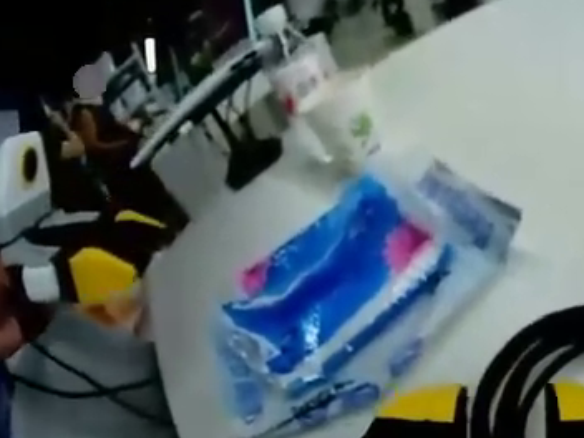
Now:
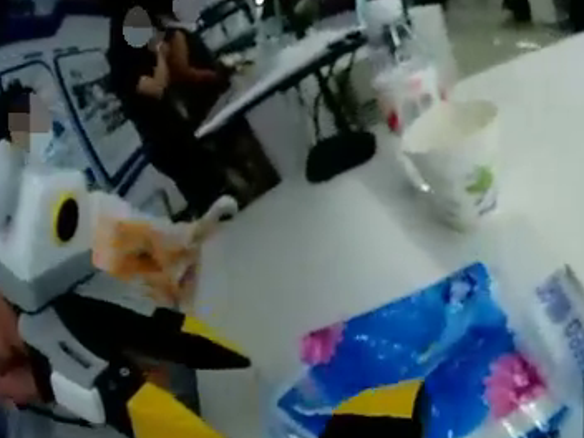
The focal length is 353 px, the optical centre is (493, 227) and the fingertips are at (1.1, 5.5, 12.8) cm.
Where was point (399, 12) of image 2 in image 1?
[284, 21]
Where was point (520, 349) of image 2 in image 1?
[406, 218]
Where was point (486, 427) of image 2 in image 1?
[390, 283]
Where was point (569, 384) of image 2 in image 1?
[449, 230]
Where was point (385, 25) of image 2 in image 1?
[275, 35]
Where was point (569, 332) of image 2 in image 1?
[443, 198]
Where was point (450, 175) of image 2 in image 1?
[337, 123]
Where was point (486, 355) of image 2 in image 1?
[382, 232]
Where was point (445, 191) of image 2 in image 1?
[336, 139]
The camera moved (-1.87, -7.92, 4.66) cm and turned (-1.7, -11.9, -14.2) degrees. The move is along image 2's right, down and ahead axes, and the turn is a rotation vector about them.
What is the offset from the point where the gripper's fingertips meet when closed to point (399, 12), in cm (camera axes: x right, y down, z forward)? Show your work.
Match in image 1: (284, 21)
Lens distortion: too large to triangulate
Estimated depth ~ 22.6 cm
Right of the camera ~ -7.2 cm
Down from the camera ~ -16.5 cm
Offset = (right, down, depth) - fingertips = (-7.2, -16.5, 22.6) - (1.1, 5.5, 12.8) = (-8.3, -22.0, 9.8) cm
Would closing now pinch that exact spot? no
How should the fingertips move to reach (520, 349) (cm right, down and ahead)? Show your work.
Match in image 1: (406, 218)
Lens distortion: small
Without the rotation = (406, 218) rotated by (1.7, 11.9, 14.2) degrees = (486, 196)
Parallax in y = 196 - 349 = -153 px
Pixels from centre = 196 - 227 = -31 px
Depth = (focal length * move down - pixels from centre * move ahead) / parallax = (353 * (-7.92) - (-31) * 4.66) / (-153) = (-2795.76 - (-144.46)) / (-153) = -2651.3 / (-153) = 17.3 cm
Right of the camera ~ 1.4 cm
Down from the camera ~ 6.3 cm
Offset = (right, down, depth) - fingertips = (1.4, 6.3, 17.3) - (1.1, 5.5, 12.8) = (0.3, 0.8, 4.5) cm
Would closing now pinch that exact spot? no
